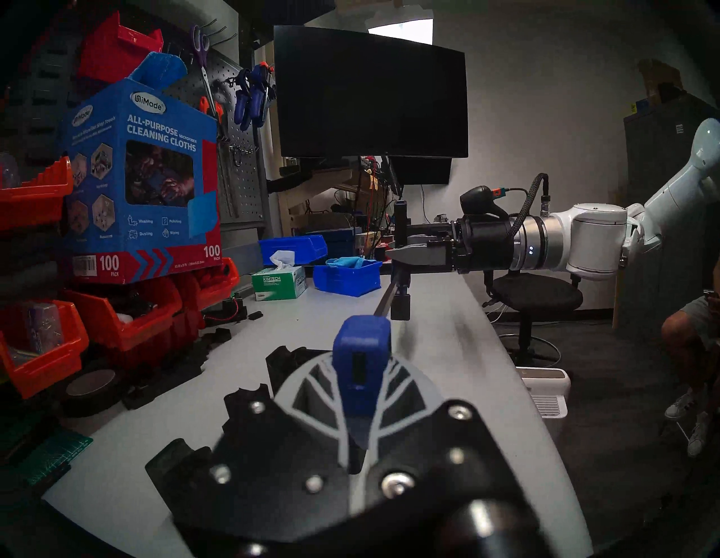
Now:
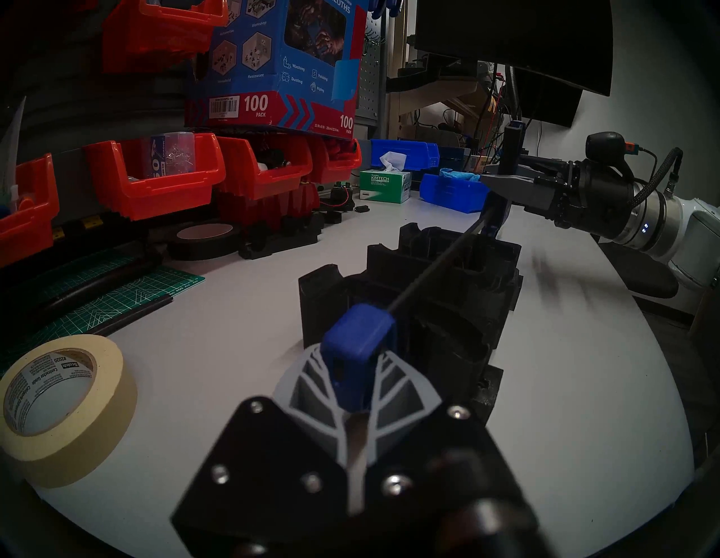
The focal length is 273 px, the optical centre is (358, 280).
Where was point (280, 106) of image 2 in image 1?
[131, 263]
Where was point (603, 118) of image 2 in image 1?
[475, 169]
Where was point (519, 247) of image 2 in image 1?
hidden
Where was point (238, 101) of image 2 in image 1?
[95, 261]
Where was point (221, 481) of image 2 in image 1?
on the gripper
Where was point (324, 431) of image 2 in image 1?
on the gripper
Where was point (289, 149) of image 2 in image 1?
[153, 293]
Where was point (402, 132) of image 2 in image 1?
[295, 222]
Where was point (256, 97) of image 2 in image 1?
[109, 257]
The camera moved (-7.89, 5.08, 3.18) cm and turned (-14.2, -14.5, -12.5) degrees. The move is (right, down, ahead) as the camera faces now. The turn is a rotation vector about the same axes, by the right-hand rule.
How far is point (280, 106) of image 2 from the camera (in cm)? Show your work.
Match in image 1: (131, 263)
Lens distortion: too large to triangulate
Depth ≈ 28.1 cm
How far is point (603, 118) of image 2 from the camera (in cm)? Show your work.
Match in image 1: (475, 169)
Lens distortion: too large to triangulate
Depth ≈ 169.9 cm
